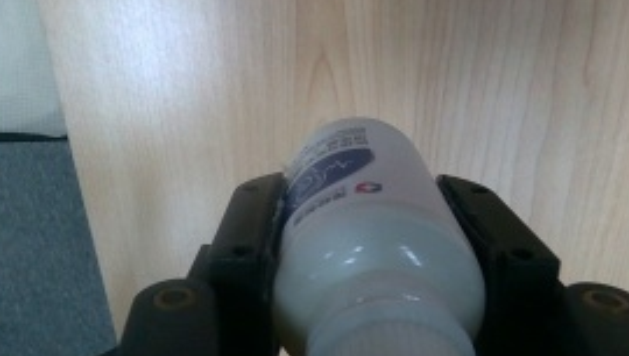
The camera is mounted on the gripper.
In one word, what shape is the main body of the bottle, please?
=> Cylindrical
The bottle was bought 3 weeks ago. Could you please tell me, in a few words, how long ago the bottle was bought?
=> 3 weeks ago
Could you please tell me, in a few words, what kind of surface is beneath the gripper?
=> A light wood-grain surface
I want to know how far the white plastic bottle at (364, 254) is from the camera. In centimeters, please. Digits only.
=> 7.2
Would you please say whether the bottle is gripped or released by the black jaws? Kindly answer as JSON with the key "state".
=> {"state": "gripped"}
